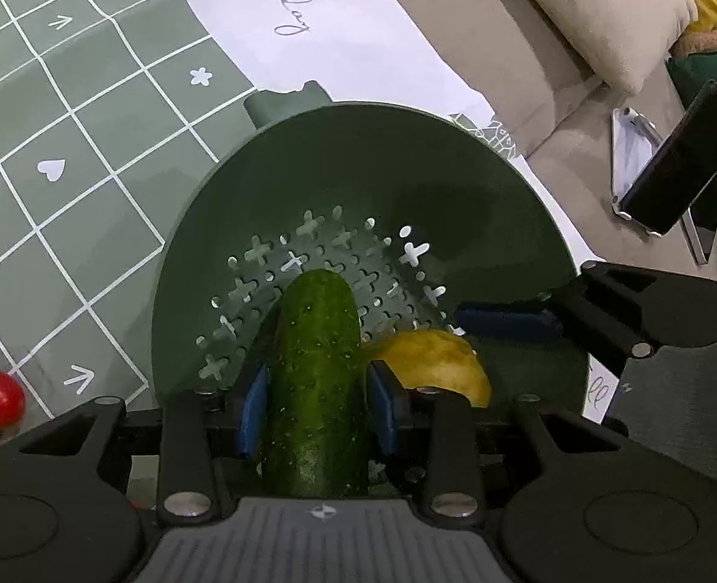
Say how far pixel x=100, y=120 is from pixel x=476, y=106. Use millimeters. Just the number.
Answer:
259
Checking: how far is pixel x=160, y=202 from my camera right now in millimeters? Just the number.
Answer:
210
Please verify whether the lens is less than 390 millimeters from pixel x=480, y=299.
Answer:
yes
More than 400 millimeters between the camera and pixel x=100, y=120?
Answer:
no
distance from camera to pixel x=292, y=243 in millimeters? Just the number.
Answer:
234
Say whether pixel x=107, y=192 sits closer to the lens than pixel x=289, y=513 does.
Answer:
no
